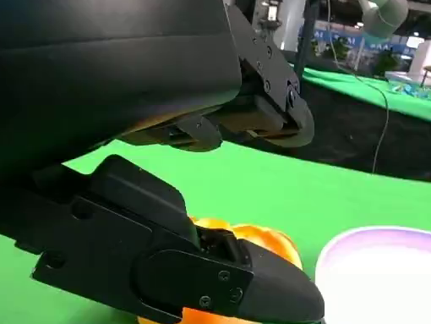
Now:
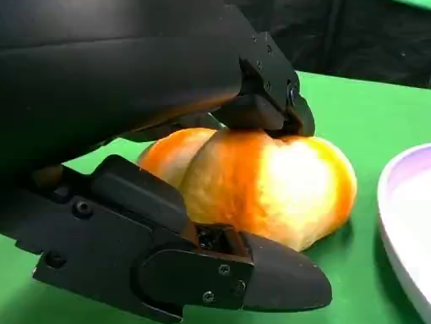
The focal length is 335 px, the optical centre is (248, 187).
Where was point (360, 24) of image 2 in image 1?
[314, 109]
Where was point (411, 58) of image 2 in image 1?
[358, 141]
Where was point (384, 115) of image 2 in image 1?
[331, 197]
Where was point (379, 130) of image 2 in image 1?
[326, 211]
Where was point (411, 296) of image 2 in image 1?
out of view
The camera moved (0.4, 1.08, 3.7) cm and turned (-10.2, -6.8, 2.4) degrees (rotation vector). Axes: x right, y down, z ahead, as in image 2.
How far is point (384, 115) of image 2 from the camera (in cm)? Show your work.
Same point in image 1: (331, 197)
Lens distortion: small
Without the rotation = (331, 197) rotated by (10.2, 6.8, -2.4) degrees = (375, 132)
Parallax in y = 132 - 115 = 17 px
Pixels from centre = 132 - 187 = -55 px
Depth = (focal length · move down - pixels from centre · move ahead) / parallax = (335 · 1.08 - (-55) · 3.7) / 17 = (361.8 - (-203.5)) / 17 = 565.3 / 17 = 33.3 cm
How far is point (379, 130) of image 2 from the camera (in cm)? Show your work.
Same point in image 1: (326, 211)
Lens distortion: small
Without the rotation = (326, 211) rotated by (10.2, 6.8, -2.4) degrees = (370, 147)
Parallax in y = 147 - 130 = 17 px
Pixels from centre = 147 - 187 = -40 px
Depth = (focal length · move down - pixels from centre · move ahead) / parallax = (335 · 1.08 - (-40) · 3.7) / 17 = (361.8 - (-148)) / 17 = 509.8 / 17 = 30.0 cm
